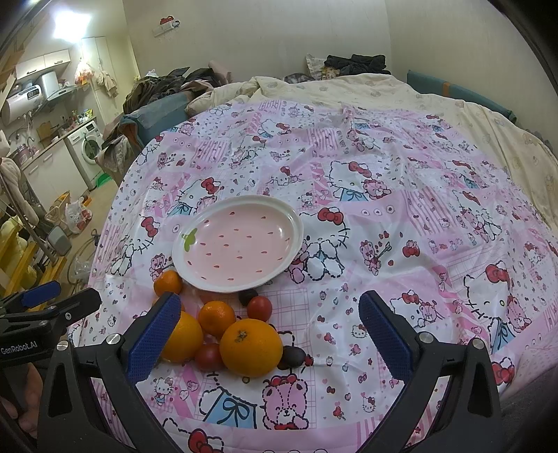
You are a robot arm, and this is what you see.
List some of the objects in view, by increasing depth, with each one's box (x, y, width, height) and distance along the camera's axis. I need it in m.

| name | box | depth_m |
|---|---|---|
| large orange fruit | [220, 318, 63, 60] | 0.173 |
| dark oval fruit | [278, 345, 28, 25] | 0.191 |
| red tomato | [194, 343, 31, 29] | 0.191 |
| large orange fruit | [161, 312, 43, 51] | 0.192 |
| large orange fruit | [197, 301, 39, 38] | 0.217 |
| red tomato | [247, 295, 25, 27] | 0.228 |
| dark oval fruit | [238, 289, 20, 18] | 0.256 |
| large orange fruit | [153, 270, 30, 27] | 0.260 |
| pink strawberry plate | [172, 195, 131, 98] | 0.336 |
| black folded clothing | [324, 54, 67, 21] | 1.078 |

